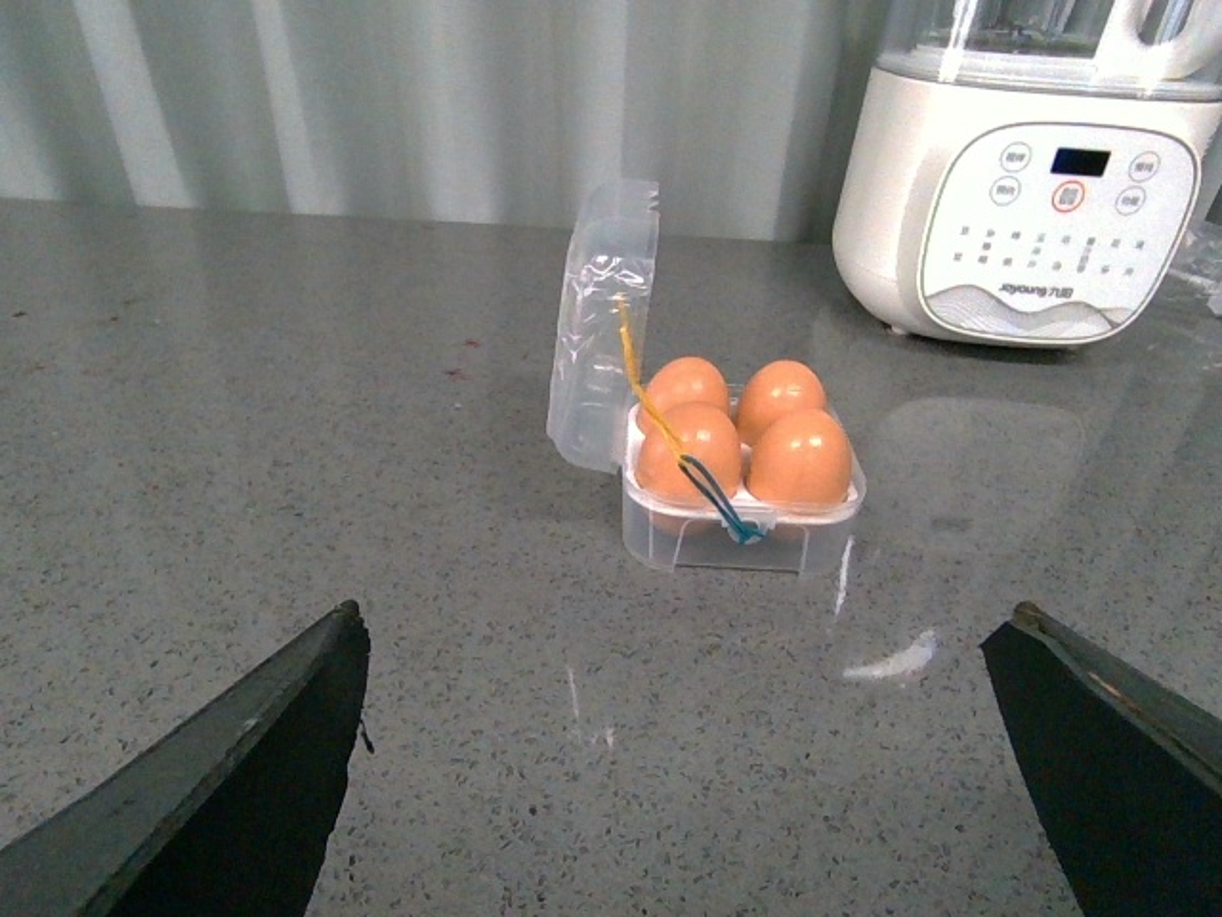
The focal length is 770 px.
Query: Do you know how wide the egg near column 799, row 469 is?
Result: Measured across, the egg near column 799, row 469 comes to 3.9 centimetres.
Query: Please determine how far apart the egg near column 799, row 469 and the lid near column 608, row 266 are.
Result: The egg near column 799, row 469 and the lid near column 608, row 266 sit about 11.0 centimetres from each other.
